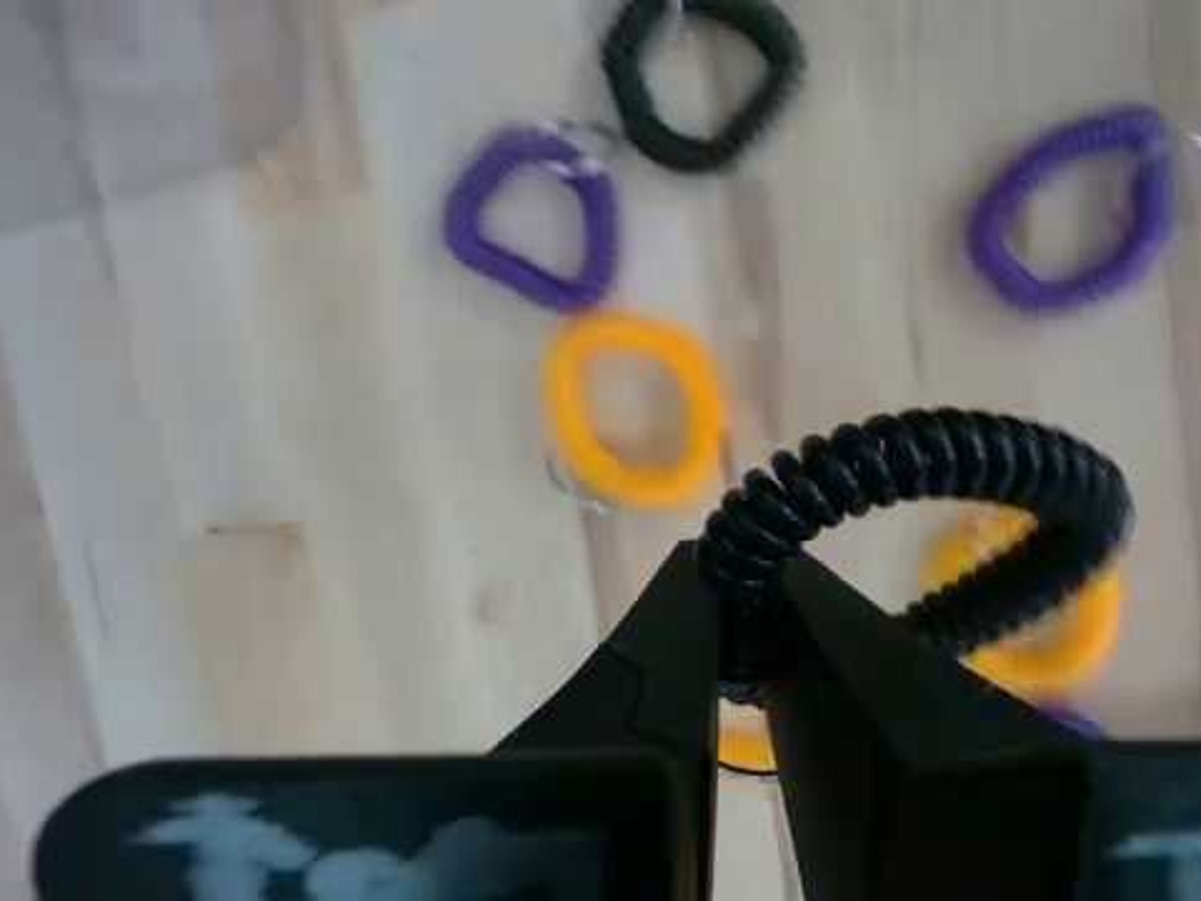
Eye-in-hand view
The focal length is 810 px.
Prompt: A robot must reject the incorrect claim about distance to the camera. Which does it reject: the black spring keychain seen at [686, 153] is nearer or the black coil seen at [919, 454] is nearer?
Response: The black spring keychain is nearer

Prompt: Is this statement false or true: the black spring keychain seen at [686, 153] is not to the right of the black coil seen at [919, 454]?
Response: True

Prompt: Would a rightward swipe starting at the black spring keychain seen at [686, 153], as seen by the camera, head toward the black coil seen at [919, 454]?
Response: Yes

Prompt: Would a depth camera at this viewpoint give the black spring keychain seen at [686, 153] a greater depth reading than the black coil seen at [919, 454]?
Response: Yes

